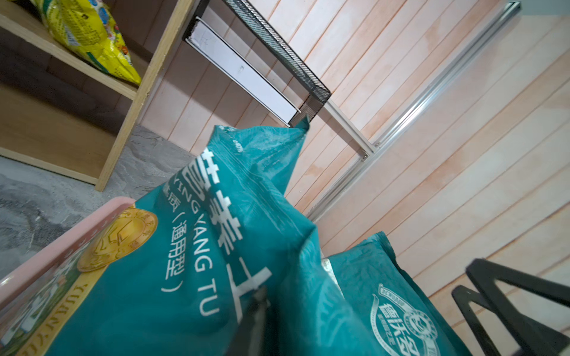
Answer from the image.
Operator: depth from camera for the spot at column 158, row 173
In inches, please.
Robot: 17.0
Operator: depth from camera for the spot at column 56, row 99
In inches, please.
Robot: 14.4
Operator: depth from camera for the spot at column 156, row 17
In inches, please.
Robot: 18.6
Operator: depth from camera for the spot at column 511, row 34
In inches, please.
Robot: 24.2
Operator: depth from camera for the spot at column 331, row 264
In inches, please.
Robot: 9.4
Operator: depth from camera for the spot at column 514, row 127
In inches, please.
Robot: 20.6
